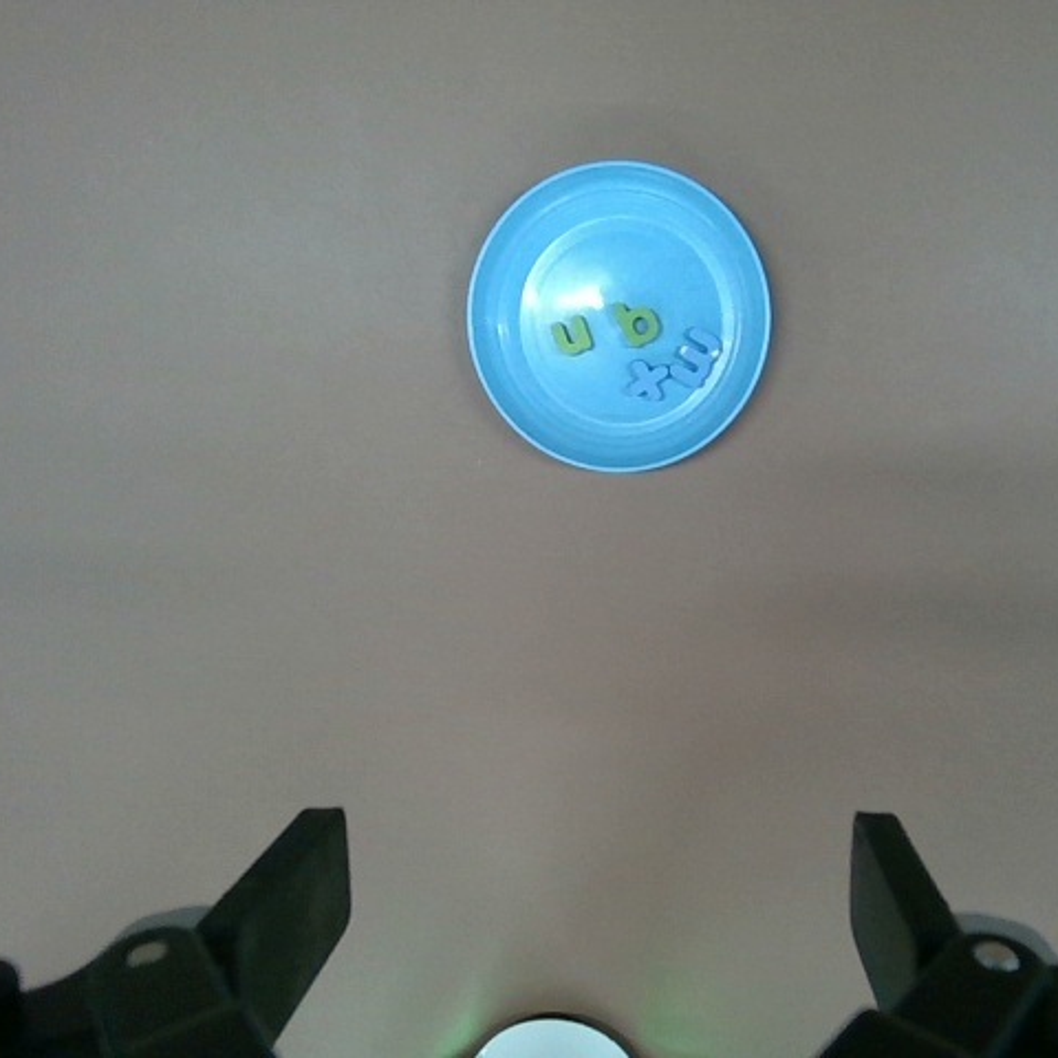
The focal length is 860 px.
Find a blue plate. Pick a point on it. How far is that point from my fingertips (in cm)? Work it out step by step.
Where the fingertips would meet: at (599, 861), depth ≈ 16.4 cm
Blue plate: at (618, 287), depth ≈ 57.2 cm
Ahead = object depth − fingertip depth = 57.2 − 16.4 = 40.8 cm
Right of the fingertips ≈ -1.3 cm
Down from the fingertips ≈ -23.0 cm
Total distance = √(ahead² + right² + down²) = √(40.8² + (-1.3)² + (-23.0)²) = 46.9 cm
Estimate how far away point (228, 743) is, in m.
0.661
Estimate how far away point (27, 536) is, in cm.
62.9
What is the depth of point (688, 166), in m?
0.562
